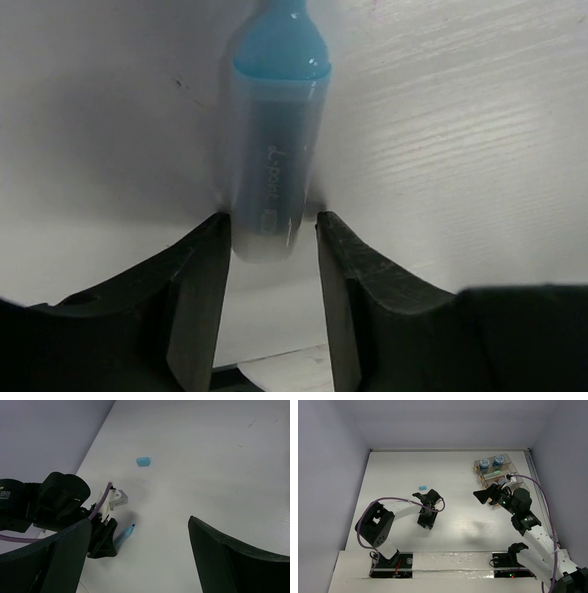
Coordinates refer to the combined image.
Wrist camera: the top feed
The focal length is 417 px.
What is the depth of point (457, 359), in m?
0.03
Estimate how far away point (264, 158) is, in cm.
10.4
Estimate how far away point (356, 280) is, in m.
0.08
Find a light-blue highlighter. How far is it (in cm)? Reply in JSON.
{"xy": [279, 134], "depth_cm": 9.9}
